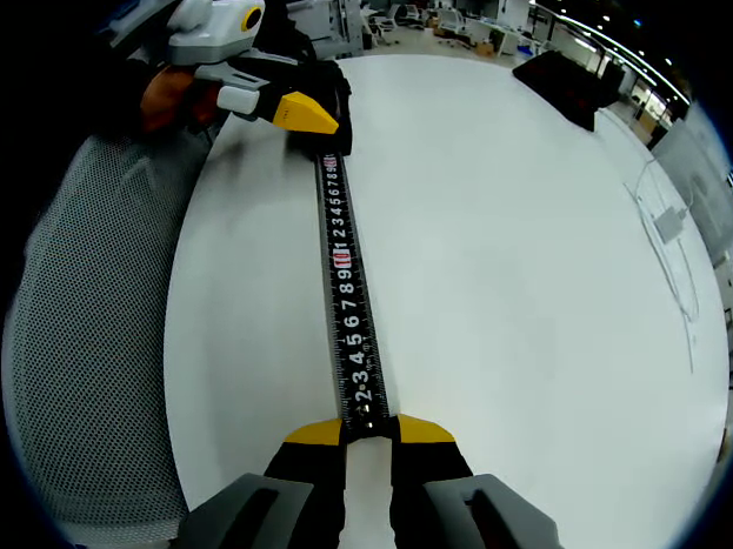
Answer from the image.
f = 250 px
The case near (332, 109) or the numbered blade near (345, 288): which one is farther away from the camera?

The case.

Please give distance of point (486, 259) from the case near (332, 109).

6.6 inches.

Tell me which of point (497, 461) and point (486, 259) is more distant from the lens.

Point (486, 259).

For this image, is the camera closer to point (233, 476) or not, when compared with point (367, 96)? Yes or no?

Yes.

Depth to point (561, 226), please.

6.2 inches.

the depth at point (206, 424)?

4.6 inches.

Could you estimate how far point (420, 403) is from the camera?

4.7 inches.

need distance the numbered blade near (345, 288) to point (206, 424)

5.2 inches.

